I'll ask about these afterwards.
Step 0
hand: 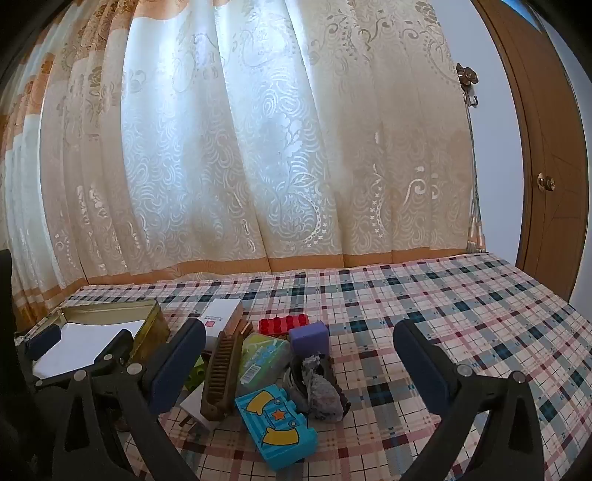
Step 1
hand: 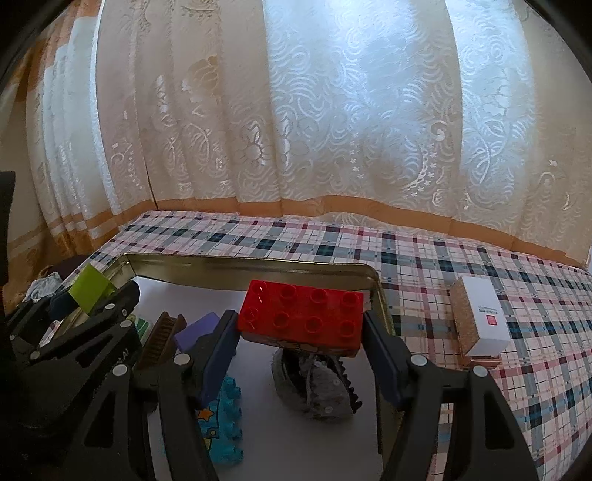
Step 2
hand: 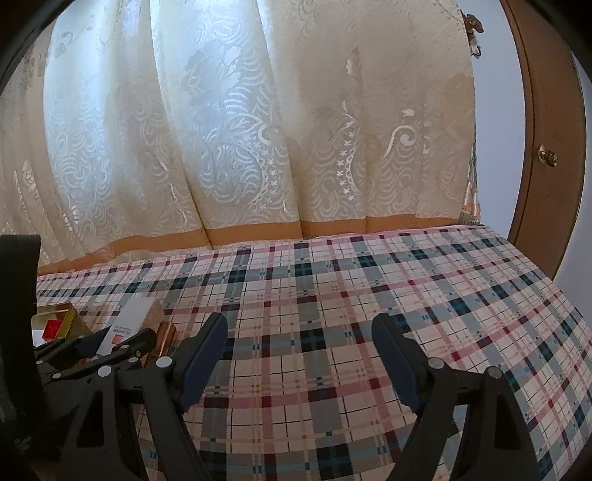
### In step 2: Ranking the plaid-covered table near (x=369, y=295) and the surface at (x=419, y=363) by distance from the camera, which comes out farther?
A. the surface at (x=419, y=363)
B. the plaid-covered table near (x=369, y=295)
B.

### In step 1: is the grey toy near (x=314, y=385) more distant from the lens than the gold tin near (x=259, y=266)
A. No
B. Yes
A.

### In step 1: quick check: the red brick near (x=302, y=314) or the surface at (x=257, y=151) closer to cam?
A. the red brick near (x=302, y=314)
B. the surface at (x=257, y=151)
A.

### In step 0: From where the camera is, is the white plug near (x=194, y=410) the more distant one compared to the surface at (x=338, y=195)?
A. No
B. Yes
A.

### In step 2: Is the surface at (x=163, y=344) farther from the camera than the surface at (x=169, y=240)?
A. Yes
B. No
B.

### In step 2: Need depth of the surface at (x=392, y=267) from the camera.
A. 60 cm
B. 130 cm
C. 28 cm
C.

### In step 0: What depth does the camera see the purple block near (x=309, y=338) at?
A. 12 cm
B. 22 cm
B.

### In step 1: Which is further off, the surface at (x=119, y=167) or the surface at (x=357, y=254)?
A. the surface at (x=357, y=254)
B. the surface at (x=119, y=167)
B.

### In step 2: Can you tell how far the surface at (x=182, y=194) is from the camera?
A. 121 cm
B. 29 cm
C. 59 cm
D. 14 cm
B.

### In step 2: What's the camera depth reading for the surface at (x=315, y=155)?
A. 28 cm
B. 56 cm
A.

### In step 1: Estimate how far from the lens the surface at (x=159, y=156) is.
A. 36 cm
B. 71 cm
A.

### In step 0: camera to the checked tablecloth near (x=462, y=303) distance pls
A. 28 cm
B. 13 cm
A.

